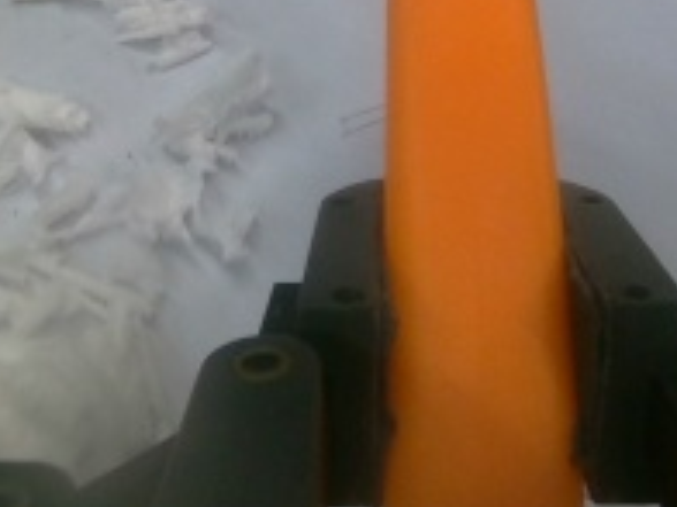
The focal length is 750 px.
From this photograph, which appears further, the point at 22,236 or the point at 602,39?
the point at 602,39

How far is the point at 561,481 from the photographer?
0.07 meters

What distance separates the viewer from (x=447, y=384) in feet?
0.25

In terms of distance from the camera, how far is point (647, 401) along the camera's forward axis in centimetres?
7.5

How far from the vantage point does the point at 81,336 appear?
0.570ft

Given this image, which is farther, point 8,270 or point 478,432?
point 8,270

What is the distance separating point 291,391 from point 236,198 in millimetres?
126

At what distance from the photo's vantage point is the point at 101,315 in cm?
17.6

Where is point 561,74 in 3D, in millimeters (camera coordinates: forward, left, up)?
(203, -63, 50)

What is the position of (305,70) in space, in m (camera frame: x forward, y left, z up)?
(0.207, 0.009, 0.051)

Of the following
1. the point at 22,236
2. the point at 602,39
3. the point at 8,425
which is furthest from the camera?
the point at 602,39

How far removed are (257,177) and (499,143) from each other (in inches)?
4.85

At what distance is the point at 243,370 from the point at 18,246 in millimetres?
132

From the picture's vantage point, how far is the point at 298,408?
66mm

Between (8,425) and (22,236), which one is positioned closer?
(8,425)

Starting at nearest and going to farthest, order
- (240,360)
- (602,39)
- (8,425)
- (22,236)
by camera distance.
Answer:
(240,360), (8,425), (22,236), (602,39)

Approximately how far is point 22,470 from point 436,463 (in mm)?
38

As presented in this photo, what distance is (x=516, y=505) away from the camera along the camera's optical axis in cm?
7.3

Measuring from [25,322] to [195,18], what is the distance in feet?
0.32

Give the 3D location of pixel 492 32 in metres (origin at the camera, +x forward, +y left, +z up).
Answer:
(0.080, -0.017, 0.024)

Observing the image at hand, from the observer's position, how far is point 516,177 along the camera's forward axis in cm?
7.3

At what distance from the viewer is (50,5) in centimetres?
22.1
